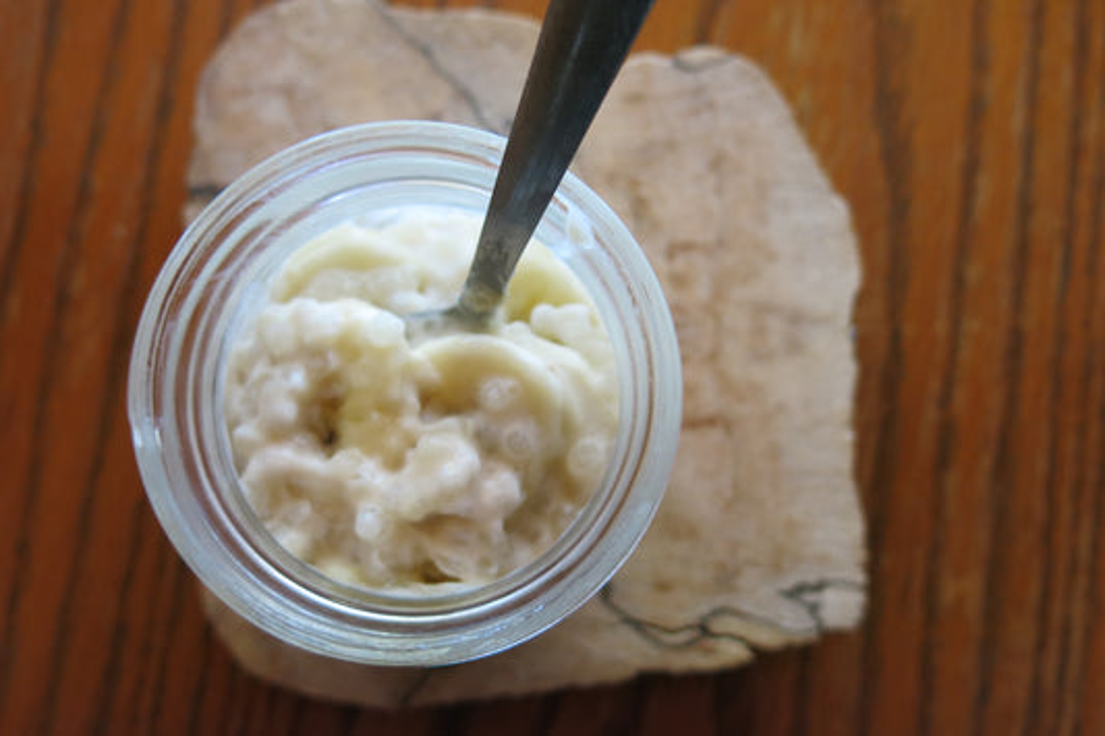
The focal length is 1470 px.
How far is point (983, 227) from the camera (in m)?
0.251
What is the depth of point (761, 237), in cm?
23.0
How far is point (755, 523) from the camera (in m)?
0.226
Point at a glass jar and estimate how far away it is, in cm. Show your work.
Pixel: (241, 285)
Opposite edges: (158, 276), (639, 538)
Size in the image = √((639 - 158)² + (538 - 276)²) = 548 px
Actual size ≈ 7.5 cm
Distance = focal length × actual size / size in the image = 1470 × 7.5 / 548 = 20.1 cm
